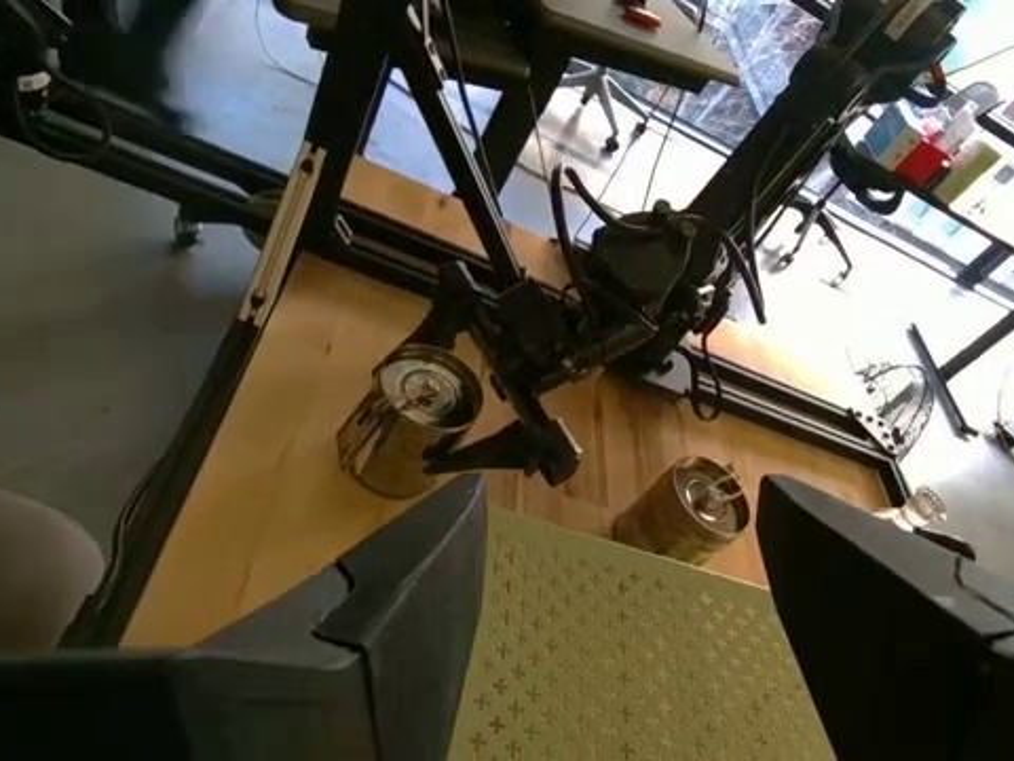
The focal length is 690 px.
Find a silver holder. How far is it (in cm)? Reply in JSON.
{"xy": [396, 415], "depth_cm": 45.1}
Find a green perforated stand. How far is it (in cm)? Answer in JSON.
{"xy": [620, 647], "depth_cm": 34.7}
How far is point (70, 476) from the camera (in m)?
1.17
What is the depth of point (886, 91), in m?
0.51
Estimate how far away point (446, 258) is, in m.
0.69
